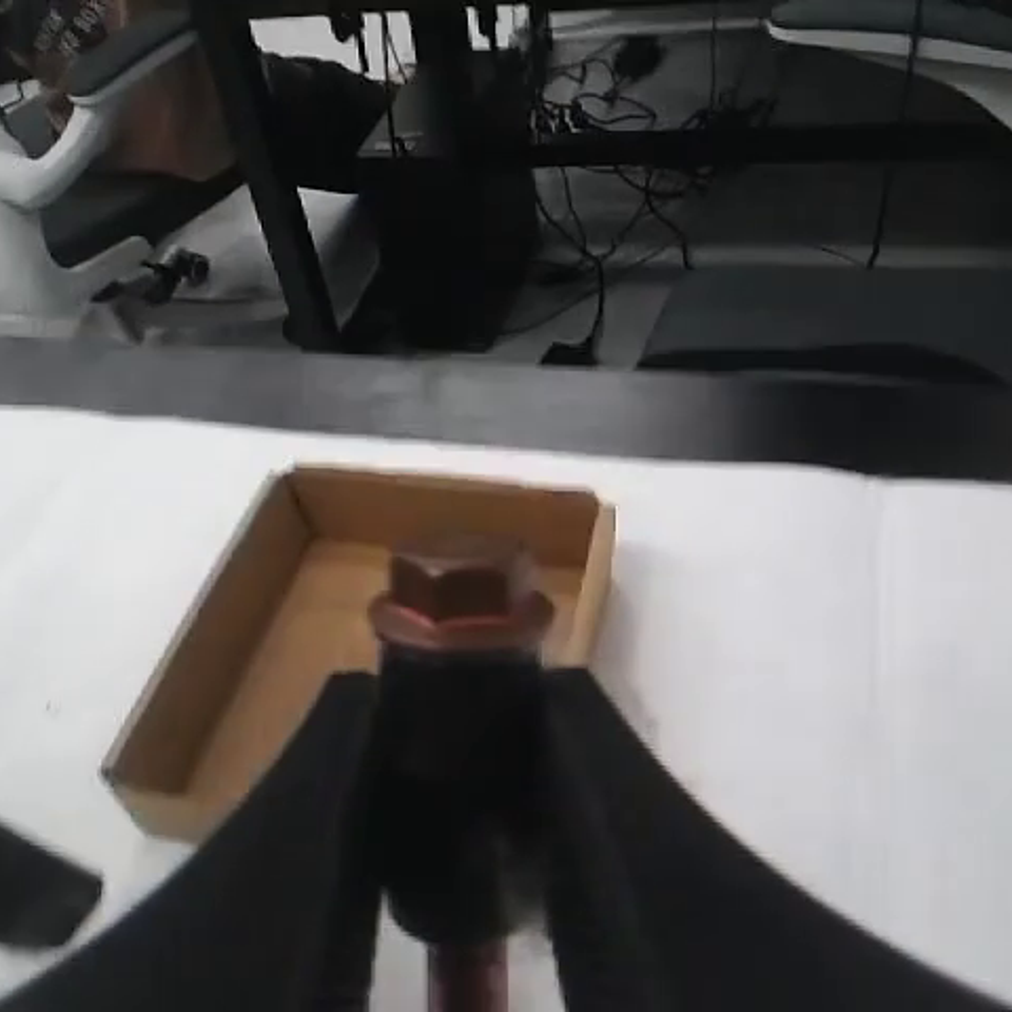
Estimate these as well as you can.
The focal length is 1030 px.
From the image, the width of the copper bolt near column 462, row 591 is estimated at 1.6 cm.
The distance separating the copper bolt near column 462, row 591 and the cardboard box near column 275, row 620 is roughly 35.7 cm.
The estimated depth of the cardboard box from the camera is 44.6 cm.
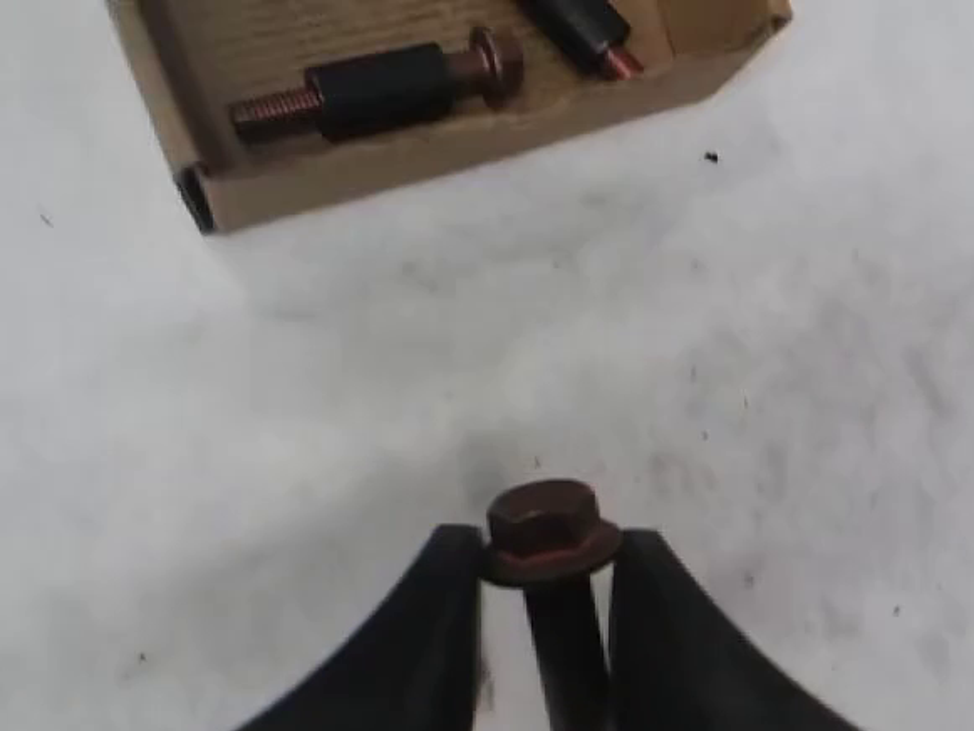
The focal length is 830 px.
From the image, the width of the rusty hex-head bolt near column 549, row 535 is estimated at 1.5 cm.
The distance separating the rusty hex-head bolt near column 549, row 535 and the cardboard box near column 203, row 54 is roughly 16.4 cm.
The estimated depth of the rusty hex-head bolt near column 549, row 535 from the camera is 10.7 cm.
